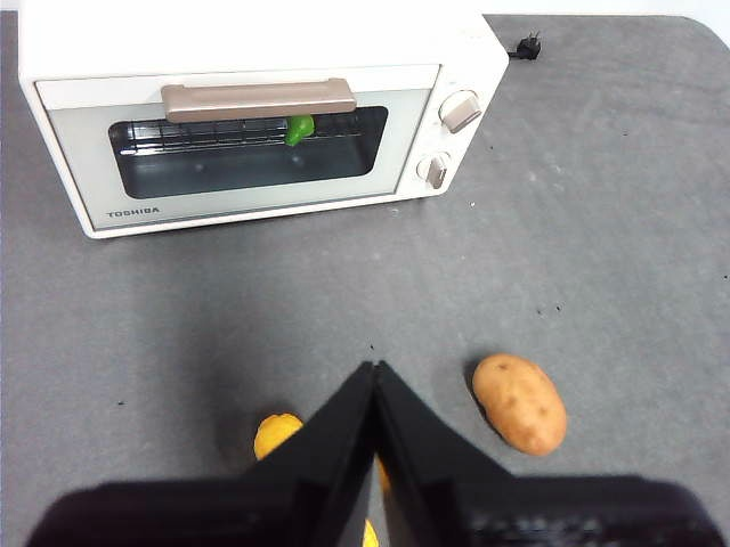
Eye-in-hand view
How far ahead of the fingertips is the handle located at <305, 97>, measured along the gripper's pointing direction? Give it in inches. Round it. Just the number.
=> 12
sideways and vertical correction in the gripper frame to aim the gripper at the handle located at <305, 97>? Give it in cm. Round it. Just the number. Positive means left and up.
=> (5, 6)
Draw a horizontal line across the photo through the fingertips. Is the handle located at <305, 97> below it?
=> no
